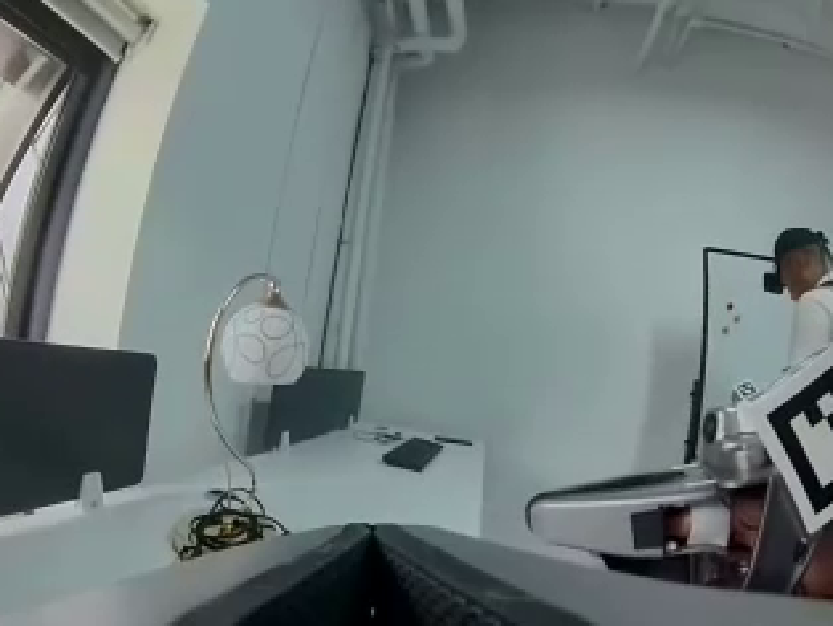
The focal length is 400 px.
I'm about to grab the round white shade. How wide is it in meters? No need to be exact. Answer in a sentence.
It measures about 0.12 m.

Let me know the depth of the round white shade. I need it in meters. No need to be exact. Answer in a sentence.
It's 0.53 m away.

